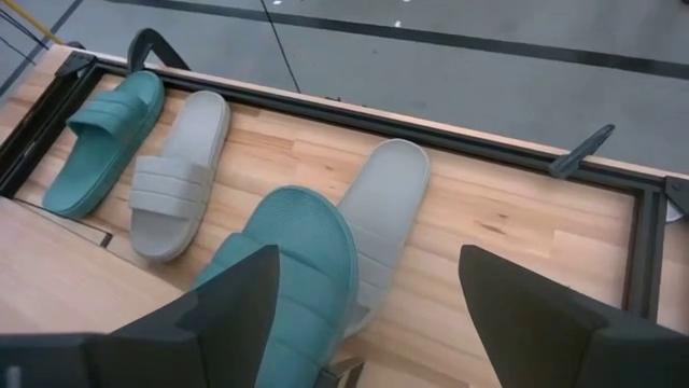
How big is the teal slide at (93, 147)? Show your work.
Real size: about 25.8 cm
Endpoints: (50, 210), (146, 71)
Size in the image = sqrt((146 - 50)^2 + (210 - 71)^2) = 169 px
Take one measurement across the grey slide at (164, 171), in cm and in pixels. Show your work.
Real size: about 9.9 cm
Endpoints: (136, 164), (211, 184)
Size in the image = sqrt((211 - 136)^2 + (184 - 164)^2) = 78 px
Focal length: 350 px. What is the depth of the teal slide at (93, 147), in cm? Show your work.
Depth = focal length * real size / size in the image = 350 * 25.8 / 169 = 53.4 cm
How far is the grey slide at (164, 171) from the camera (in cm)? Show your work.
Depth = focal length * real size / size in the image = 350 * 9.9 / 78 = 44.4 cm
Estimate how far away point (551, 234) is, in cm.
38.5
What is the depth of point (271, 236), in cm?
25.1
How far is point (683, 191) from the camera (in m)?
0.355
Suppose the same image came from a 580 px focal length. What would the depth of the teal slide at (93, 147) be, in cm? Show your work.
Depth = focal length * real size / size in the image = 580 * 25.8 / 169 = 88.5 cm
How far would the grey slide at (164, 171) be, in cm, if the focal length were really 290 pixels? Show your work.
Depth = focal length * real size / size in the image = 290 * 9.9 / 78 = 36.8 cm
